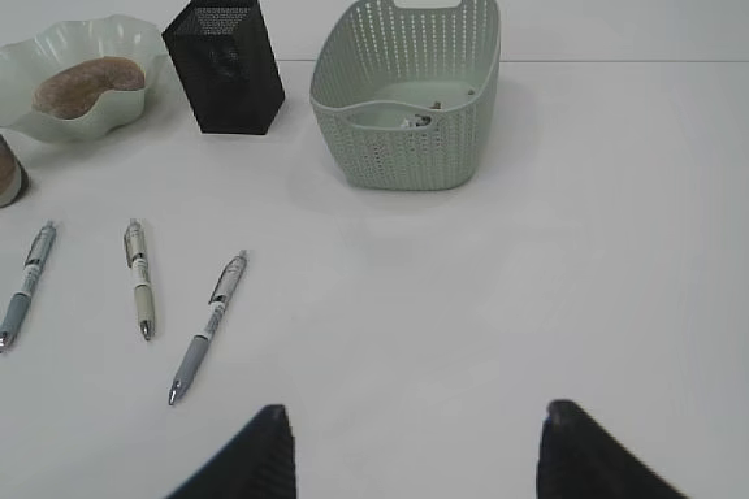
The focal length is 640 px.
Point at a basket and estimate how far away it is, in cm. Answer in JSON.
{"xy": [403, 91], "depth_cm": 68.5}
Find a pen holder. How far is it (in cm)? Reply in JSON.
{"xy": [217, 44], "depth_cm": 59.1}
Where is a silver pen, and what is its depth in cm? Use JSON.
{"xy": [224, 291], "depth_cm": 50.6}
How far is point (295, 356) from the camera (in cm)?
46.8
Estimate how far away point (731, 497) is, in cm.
36.9
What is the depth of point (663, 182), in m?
0.55
